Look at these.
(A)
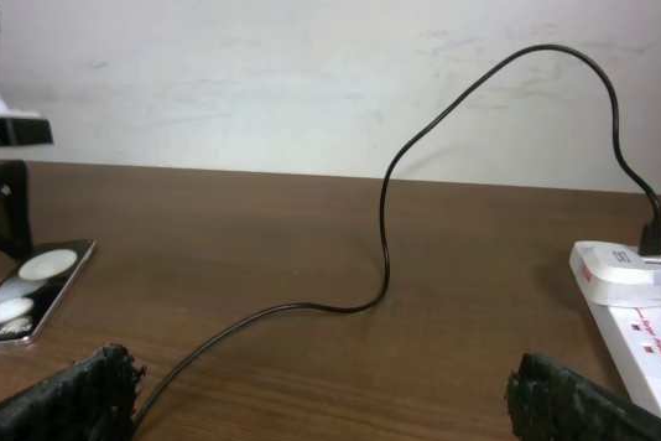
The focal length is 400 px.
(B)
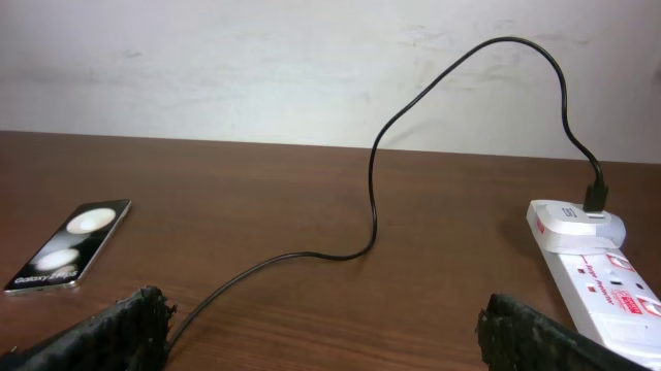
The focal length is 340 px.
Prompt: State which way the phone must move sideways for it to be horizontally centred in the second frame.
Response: right

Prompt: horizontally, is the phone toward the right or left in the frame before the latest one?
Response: left

